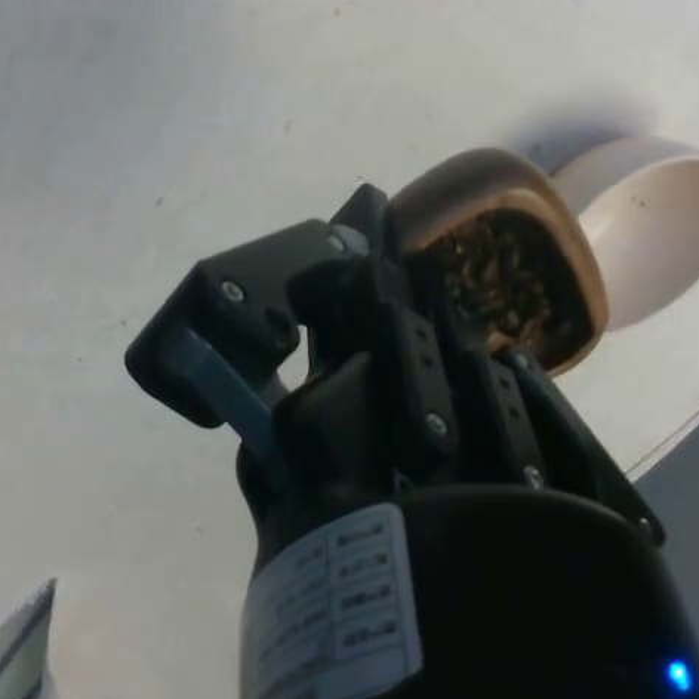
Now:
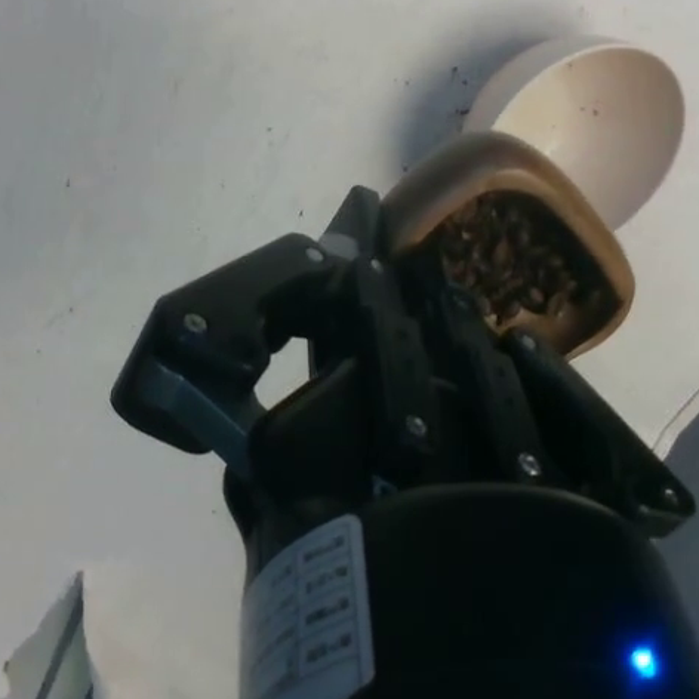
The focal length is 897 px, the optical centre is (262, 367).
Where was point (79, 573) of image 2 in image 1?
[52, 581]
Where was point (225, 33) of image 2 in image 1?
[350, 79]
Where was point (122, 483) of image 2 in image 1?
[121, 495]
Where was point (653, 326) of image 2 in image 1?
[627, 397]
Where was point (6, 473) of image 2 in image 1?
[12, 475]
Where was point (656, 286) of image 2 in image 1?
[640, 362]
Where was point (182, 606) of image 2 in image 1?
[143, 618]
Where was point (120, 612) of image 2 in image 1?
[82, 620]
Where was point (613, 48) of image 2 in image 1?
[696, 157]
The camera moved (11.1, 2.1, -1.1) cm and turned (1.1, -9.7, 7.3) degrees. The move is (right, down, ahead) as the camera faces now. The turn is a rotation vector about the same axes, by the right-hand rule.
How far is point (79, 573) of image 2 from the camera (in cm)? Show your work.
Same point in image 1: (52, 581)
Lens distortion: small
Without the rotation = (52, 581) rotated by (-1.1, 9.7, -7.3) degrees = (236, 609)
Shift in x = 236 − 79 = 157 px
Pixels from centre = 236 − 262 = -26 px
Depth = (focal length × move right − pixels from centre × move ahead) / shift = (897 × 11.1 − (-26) × (-1.1)) / 157 = (9956.7 − 28.6) / 157 = 9928.1 / 157 = 63.2 cm
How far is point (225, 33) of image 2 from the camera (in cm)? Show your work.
Same point in image 1: (350, 79)
Lens distortion: small
Without the rotation = (350, 79) rotated by (-1.1, 9.7, -7.3) degrees = (468, 71)
Shift in x = 468 − 225 = 243 px
Pixels from centre = 468 − 262 = 206 px
Depth = (focal length × move right − pixels from centre × move ahead) / shift = (897 × 11.1 − 206 × (-1.1)) / 243 = (9956.7 − (-226.6)) / 243 = 10183.3 / 243 = 41.9 cm
